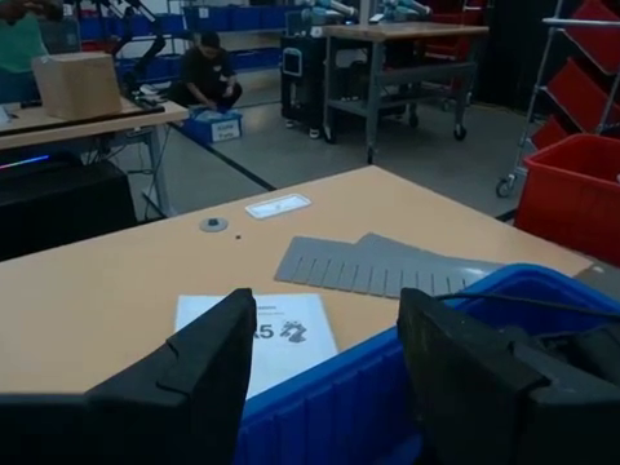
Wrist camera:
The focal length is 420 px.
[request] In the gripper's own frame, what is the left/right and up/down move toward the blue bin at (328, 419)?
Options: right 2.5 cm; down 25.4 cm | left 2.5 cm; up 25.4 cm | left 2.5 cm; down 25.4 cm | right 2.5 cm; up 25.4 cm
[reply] right 2.5 cm; down 25.4 cm
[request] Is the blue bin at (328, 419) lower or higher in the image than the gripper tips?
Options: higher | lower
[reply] lower
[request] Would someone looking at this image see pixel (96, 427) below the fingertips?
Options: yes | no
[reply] yes
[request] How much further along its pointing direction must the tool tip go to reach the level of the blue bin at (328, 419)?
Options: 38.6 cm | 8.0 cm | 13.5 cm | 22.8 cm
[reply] 22.8 cm
